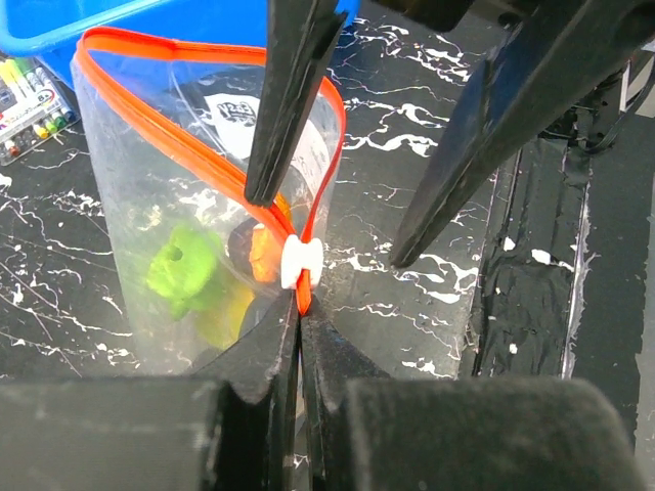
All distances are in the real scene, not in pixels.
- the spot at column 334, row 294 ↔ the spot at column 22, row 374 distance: 291 millimeters
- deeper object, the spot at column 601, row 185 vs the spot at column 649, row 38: the spot at column 601, row 185
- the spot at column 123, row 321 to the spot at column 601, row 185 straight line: 462 millimeters
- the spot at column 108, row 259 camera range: 423 millimeters
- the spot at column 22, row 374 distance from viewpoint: 381 millimeters
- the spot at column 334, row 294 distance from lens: 397 millimeters
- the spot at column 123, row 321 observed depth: 396 millimeters
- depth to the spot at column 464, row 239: 412 millimeters
